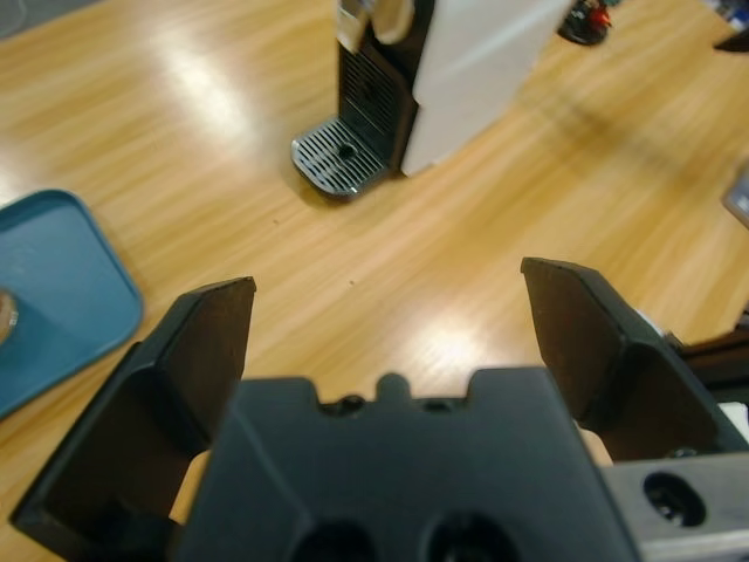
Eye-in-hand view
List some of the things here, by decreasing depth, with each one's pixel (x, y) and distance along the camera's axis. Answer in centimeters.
- black and red figurine: [589, 21], 51.8 cm
- blue tray: [76, 302], 28.5 cm
- round brown object: [8, 310], 26.7 cm
- white coffee machine: [418, 80], 26.3 cm

